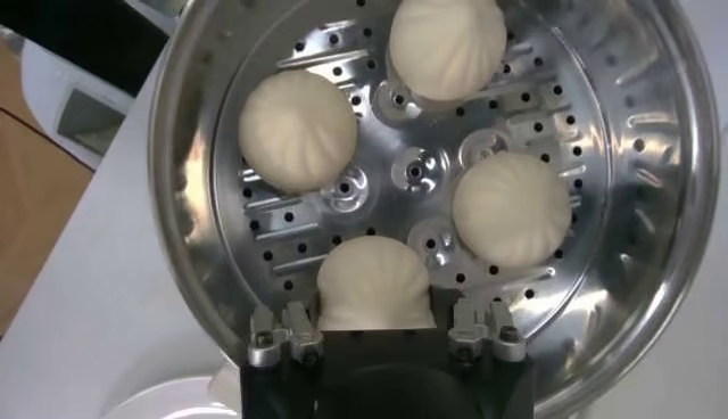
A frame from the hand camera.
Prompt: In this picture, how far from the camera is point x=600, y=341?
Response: 190 mm

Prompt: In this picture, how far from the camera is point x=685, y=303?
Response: 422 mm

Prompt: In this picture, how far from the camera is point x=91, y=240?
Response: 402 mm

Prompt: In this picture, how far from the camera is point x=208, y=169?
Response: 247 mm

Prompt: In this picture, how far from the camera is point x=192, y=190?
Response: 223 mm

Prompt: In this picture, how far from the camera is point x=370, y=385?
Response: 127 mm

